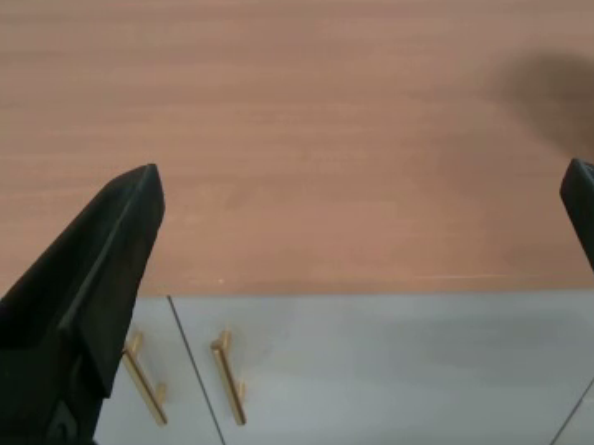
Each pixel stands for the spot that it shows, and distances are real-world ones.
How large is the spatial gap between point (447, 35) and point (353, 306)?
0.428 meters

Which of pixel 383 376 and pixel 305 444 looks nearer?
pixel 383 376

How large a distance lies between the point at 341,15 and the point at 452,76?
20.6 cm

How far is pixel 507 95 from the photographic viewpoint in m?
0.569

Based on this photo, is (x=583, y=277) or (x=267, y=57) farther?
(x=267, y=57)

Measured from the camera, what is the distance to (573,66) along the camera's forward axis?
0.605 meters

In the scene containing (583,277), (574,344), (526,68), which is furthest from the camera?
(526,68)

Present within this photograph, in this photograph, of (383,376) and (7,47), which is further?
(7,47)

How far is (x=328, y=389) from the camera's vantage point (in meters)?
0.551

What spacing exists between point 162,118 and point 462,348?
1.232 feet

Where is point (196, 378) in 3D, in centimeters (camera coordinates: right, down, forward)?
(-9.6, 14.8, 52.5)

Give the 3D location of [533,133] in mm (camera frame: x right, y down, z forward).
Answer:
(237, -90, 519)

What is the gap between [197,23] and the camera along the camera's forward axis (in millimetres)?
721

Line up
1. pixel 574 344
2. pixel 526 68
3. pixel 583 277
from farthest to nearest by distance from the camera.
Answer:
pixel 526 68 → pixel 574 344 → pixel 583 277

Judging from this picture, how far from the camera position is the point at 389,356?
492mm

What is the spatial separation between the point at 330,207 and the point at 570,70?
0.365 meters

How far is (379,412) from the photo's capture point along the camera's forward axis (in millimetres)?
603

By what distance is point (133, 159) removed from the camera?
1.693ft

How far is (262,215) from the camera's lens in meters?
0.455

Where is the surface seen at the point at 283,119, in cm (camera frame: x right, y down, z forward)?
(-1.3, -10.7, 55.3)

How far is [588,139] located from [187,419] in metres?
0.517

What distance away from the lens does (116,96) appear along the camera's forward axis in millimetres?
597

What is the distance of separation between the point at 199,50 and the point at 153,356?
379 mm
